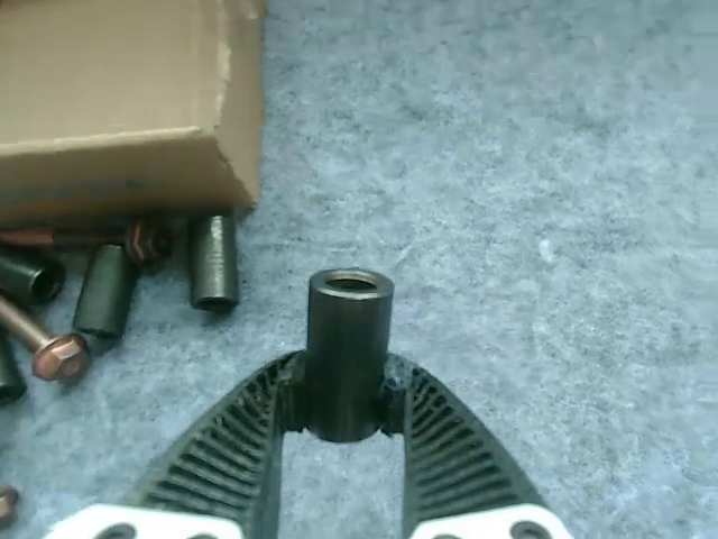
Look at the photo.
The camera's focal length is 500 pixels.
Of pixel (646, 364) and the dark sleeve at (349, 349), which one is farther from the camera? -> pixel (646, 364)
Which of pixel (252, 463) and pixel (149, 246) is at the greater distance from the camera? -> pixel (149, 246)
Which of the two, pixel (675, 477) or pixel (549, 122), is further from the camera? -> pixel (549, 122)
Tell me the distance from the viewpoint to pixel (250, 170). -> 20.7 centimetres
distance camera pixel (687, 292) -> 18.8 centimetres
